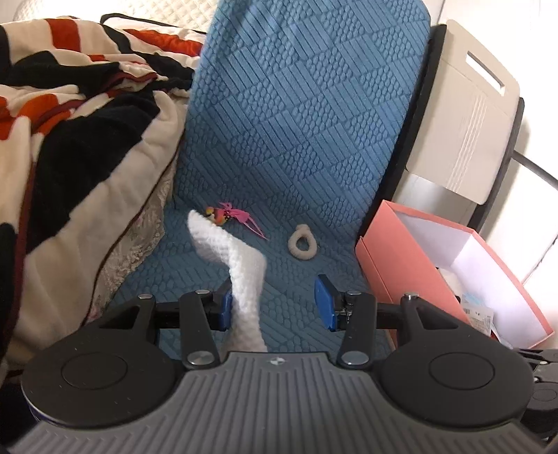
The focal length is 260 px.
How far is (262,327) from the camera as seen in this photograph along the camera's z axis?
0.960ft

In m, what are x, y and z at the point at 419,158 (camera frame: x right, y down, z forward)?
(0.264, -0.114, 0.429)

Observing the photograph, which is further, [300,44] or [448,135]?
[448,135]

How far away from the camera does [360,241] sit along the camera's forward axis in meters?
0.478

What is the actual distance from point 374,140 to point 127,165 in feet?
1.223

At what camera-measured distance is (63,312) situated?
139 mm

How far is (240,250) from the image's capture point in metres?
0.140

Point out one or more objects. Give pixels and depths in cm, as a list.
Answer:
- striped blanket (70, 140): 18.5 cm
- blue quilted cushion (300, 140): 41.3 cm

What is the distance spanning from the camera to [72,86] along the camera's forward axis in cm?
23.7

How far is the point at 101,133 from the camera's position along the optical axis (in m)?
0.221

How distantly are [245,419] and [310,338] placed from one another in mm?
281

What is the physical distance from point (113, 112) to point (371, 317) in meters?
0.335

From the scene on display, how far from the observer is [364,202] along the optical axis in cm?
45.7

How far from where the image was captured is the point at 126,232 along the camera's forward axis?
0.273 meters

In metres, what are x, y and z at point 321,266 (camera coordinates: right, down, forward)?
(0.070, 0.078, 0.422)

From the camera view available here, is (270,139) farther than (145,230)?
Yes

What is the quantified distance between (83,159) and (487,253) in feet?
2.360
